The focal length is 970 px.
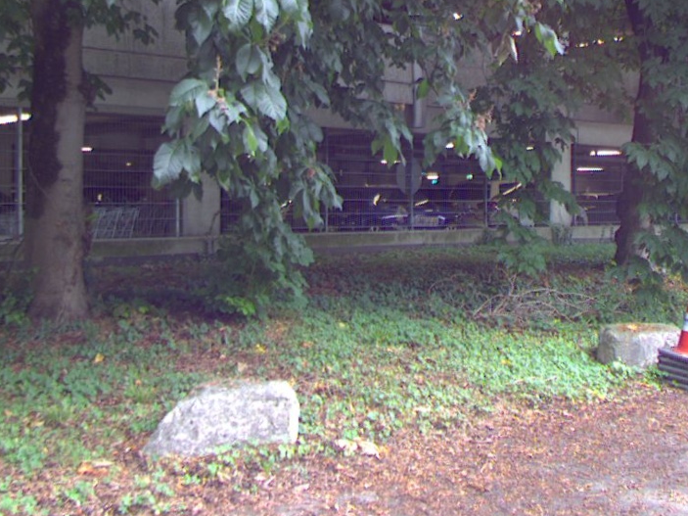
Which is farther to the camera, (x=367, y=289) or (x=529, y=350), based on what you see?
(x=367, y=289)

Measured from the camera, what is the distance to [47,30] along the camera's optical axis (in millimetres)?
6859

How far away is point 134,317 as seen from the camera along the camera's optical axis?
24.2 feet

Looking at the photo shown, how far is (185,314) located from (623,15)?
7512 mm

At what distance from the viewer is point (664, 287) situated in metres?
11.2

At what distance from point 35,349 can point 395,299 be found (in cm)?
442

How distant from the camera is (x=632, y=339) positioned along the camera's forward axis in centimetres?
741

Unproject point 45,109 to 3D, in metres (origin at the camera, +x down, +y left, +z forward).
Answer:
(-1.04, 2.18, 6.98)

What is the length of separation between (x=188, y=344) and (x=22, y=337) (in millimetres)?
1108

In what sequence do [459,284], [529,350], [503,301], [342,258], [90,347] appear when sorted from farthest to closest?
[342,258] > [459,284] > [503,301] > [529,350] > [90,347]

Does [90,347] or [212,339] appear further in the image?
[212,339]

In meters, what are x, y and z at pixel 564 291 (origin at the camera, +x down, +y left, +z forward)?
(0.34, -2.39, 10.67)

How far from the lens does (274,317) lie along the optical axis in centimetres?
808

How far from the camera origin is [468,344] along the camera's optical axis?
7.62 metres

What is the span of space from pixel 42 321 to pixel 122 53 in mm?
5978

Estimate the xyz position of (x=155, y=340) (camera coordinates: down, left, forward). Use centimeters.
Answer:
(56, 133, 687)

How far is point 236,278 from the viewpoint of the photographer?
7882 mm

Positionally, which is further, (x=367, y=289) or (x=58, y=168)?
(x=367, y=289)

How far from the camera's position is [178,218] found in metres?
12.9

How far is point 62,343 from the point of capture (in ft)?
21.2

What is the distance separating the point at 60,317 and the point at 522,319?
14.0 feet

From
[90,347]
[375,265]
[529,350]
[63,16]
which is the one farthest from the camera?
[375,265]

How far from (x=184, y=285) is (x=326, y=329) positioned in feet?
7.36
